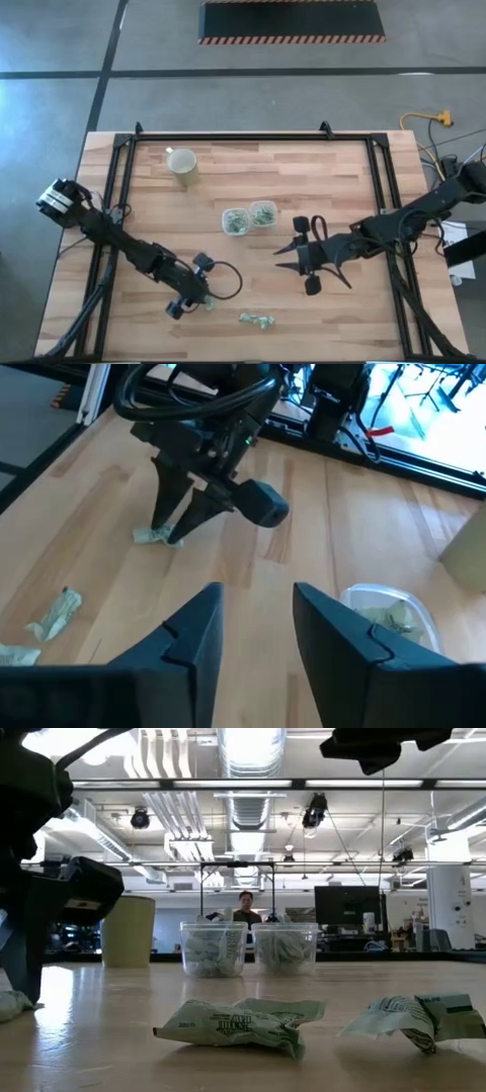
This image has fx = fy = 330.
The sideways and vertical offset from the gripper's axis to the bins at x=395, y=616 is 13.4 centimeters to the right and 10.8 centimeters down.
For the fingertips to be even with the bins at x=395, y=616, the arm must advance 15.7 centimeters.
